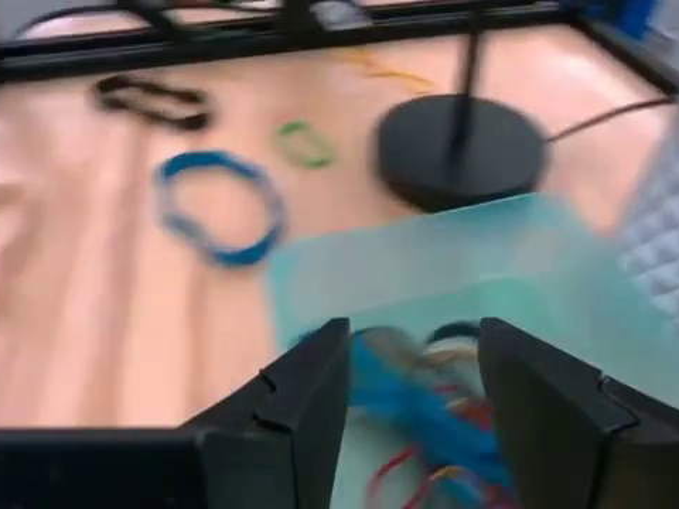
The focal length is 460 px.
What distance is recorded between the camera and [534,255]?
0.330m

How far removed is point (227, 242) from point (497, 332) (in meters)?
0.289

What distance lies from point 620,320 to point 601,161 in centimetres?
17.9

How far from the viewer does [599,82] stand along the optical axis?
49.6 centimetres

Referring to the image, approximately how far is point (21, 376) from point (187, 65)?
1.313 ft

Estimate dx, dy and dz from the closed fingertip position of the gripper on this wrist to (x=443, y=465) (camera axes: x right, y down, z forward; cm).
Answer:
(3.4, 8.6, 11.7)

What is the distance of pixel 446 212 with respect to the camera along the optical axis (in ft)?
1.170

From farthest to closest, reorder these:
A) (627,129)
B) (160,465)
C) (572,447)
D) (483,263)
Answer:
(627,129), (483,263), (572,447), (160,465)

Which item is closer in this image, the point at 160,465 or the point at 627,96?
the point at 160,465

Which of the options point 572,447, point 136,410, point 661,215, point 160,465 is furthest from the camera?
point 136,410

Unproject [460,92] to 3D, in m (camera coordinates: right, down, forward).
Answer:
(0.094, -0.126, 0.352)

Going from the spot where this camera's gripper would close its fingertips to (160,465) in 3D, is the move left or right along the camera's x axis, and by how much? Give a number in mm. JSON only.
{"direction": "left", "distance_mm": 32}

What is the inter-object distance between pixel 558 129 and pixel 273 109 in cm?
28.7

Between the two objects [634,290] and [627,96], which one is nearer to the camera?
[634,290]

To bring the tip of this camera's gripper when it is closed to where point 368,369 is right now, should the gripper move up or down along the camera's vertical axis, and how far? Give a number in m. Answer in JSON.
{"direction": "down", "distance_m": 0.043}

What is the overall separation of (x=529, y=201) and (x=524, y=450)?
0.323m

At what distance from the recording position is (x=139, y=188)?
406 millimetres

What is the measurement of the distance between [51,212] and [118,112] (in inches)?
6.05

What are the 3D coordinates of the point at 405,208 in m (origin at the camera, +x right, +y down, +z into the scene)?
(0.054, -0.037, 0.371)

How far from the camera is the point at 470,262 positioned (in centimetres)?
32.9

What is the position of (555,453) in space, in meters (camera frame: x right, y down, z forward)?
(0.034, 0.031, 0.069)

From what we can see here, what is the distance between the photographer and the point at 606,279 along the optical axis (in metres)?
0.305

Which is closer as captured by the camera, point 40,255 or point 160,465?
point 160,465

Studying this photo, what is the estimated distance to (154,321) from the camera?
12.17 inches

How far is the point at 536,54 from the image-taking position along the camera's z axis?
54.7 cm

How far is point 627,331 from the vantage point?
280mm

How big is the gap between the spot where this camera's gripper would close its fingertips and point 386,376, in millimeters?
147
